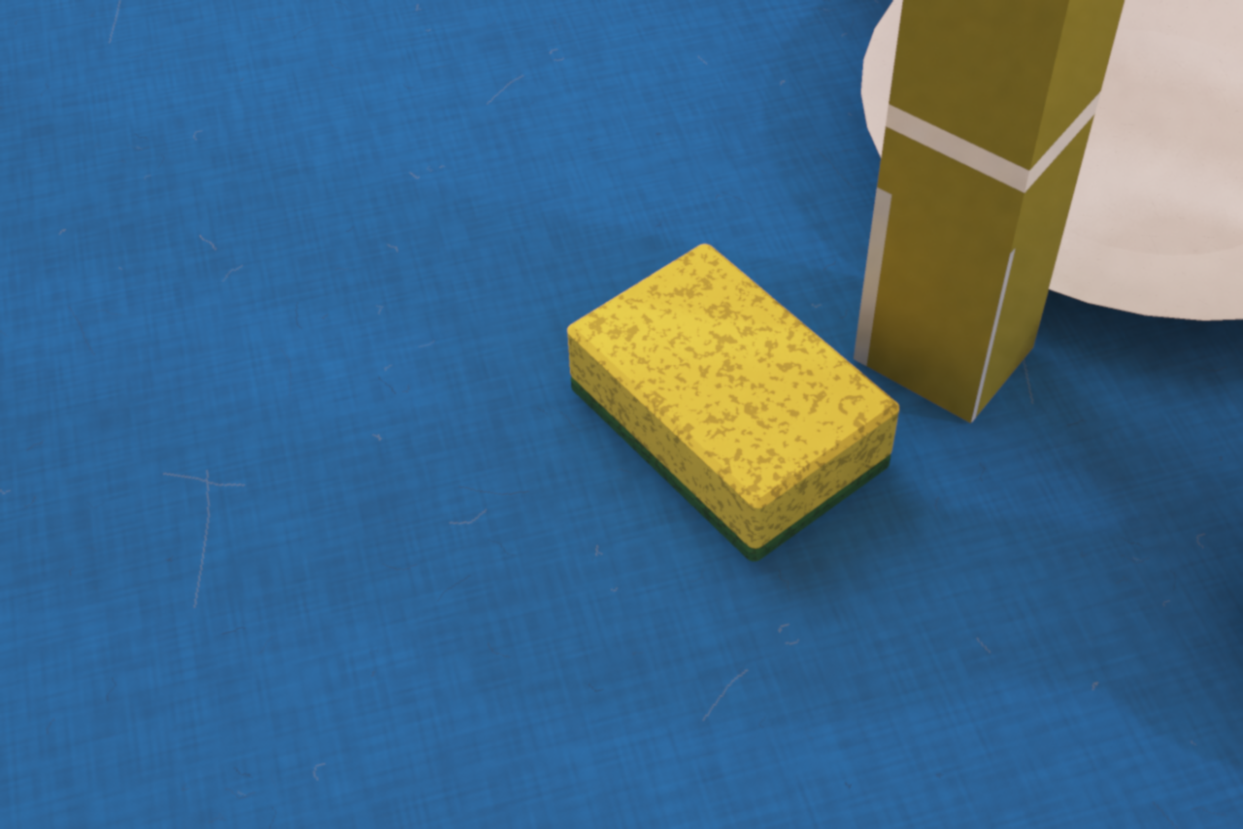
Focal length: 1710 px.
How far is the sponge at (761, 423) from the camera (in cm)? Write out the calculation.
Real span ≈ 9.2 cm
Edges: (625, 291), (841, 500)
Span in the image = sqrt((841 - 625)^2 + (500 - 291)^2) = 301 px
Distance from the camera = focal length * real span / span in the image = 1710 * 9.2 / 301 = 52.3 cm
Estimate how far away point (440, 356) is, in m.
0.551
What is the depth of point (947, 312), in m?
0.502
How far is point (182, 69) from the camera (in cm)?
64.1
